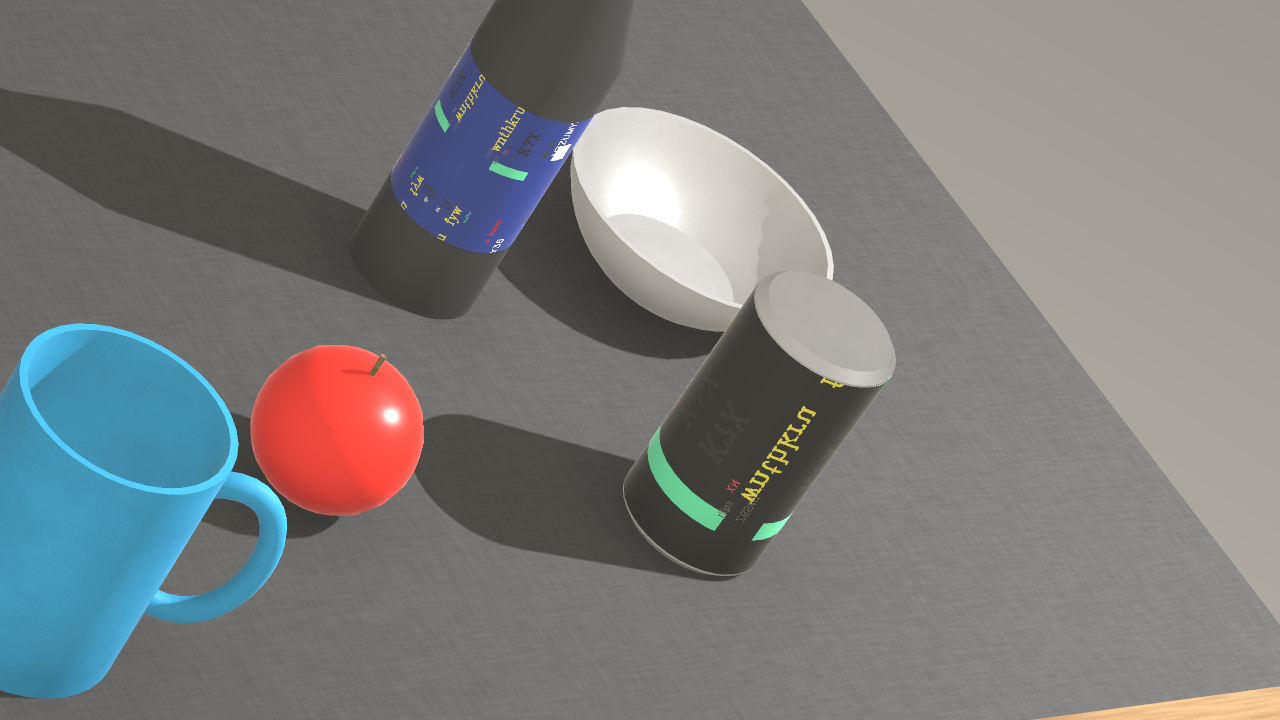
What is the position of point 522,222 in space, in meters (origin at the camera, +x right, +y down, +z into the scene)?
(-0.050, -0.058, 1.770)

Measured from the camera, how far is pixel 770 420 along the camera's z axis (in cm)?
169.4

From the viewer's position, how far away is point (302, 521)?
1.64 meters

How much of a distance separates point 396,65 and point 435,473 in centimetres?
28.1

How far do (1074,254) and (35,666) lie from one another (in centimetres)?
248.7

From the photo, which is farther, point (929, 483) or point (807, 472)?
point (929, 483)

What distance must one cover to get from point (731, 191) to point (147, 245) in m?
0.32

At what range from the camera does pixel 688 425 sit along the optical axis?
5.639 feet

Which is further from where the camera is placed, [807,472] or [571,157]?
[571,157]

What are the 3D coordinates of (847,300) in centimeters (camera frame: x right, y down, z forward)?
(8.5, -2.4, 172.1)

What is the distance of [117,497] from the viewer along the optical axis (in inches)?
56.44

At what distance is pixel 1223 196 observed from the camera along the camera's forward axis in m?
4.12

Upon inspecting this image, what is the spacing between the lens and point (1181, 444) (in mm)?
3725

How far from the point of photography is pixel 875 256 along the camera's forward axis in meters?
2.01

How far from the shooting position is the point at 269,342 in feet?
5.63

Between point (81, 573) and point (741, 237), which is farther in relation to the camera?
point (741, 237)

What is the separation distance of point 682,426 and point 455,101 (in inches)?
6.48
